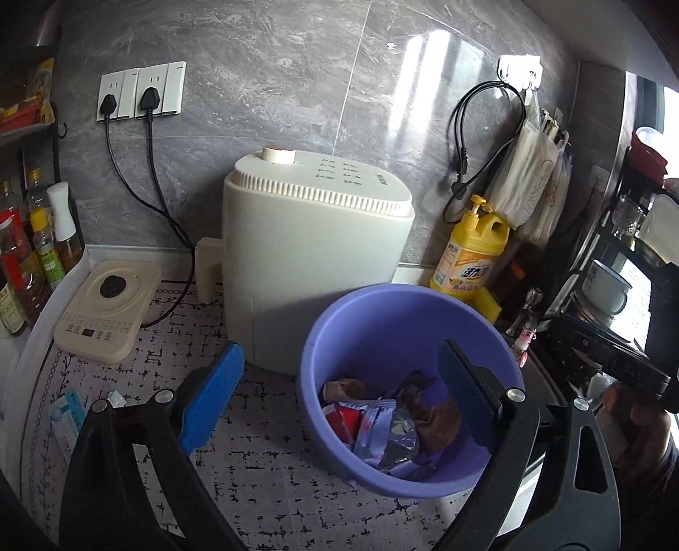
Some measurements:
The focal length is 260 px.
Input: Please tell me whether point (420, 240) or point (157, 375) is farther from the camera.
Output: Point (420, 240).
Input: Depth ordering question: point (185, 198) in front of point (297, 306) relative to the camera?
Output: No.
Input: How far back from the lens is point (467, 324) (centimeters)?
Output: About 24.0 cm.
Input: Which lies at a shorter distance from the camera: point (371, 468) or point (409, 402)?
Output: Point (371, 468).
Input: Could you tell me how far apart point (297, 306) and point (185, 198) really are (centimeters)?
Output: About 30.3 cm.
